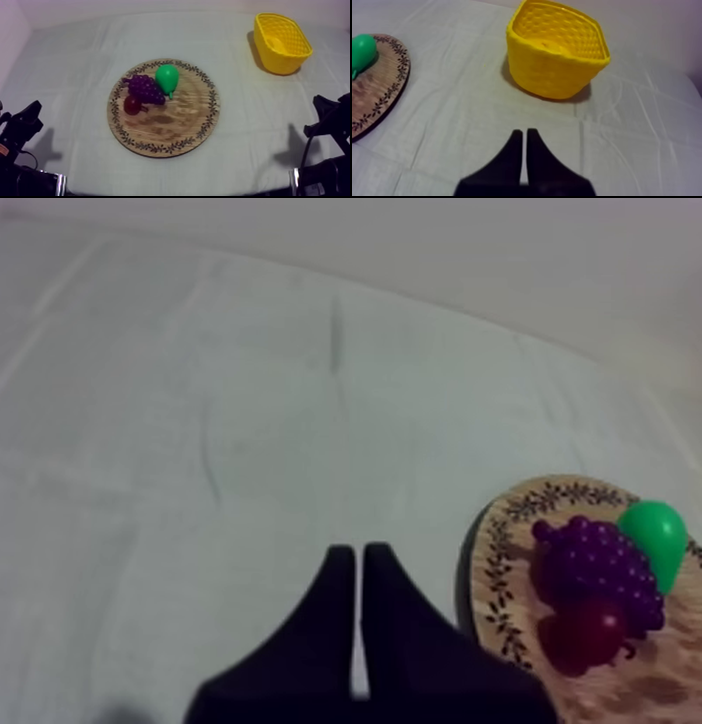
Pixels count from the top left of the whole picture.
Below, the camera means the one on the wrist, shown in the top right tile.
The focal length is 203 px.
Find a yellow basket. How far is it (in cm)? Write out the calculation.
Pixel: (555, 73)
Edges: (506, 27), (597, 73)
Size in the image = √((597 - 506)² + (73 - 27)²) = 102 px
True size ≈ 15.9 cm
Depth = focal length · true size / size in the image = 203 · 15.9 / 102 = 31.6 cm
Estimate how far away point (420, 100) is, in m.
0.29
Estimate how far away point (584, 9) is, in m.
0.58
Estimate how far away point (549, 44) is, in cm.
48.1
